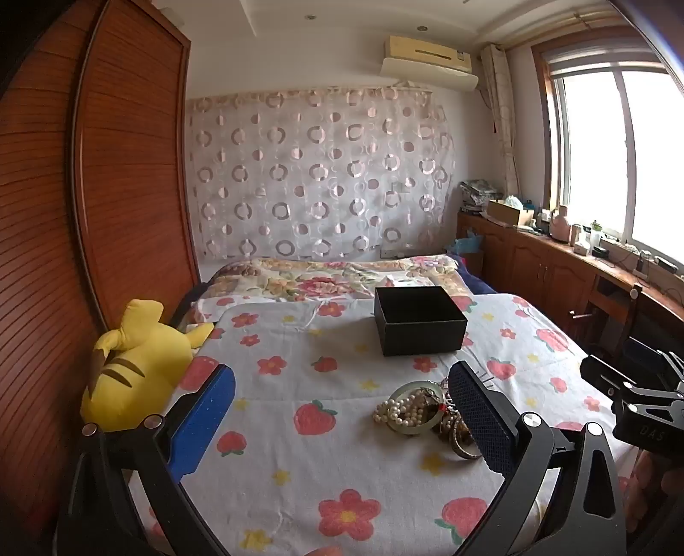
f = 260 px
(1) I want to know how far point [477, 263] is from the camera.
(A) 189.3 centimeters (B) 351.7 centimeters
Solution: (A) 189.3 centimeters
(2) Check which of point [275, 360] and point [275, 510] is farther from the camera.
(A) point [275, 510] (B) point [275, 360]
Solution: (B) point [275, 360]
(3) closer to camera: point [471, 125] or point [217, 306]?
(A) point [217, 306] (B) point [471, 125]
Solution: (A) point [217, 306]
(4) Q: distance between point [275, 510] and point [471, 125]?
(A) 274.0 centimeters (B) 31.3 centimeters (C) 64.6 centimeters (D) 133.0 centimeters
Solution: (A) 274.0 centimeters
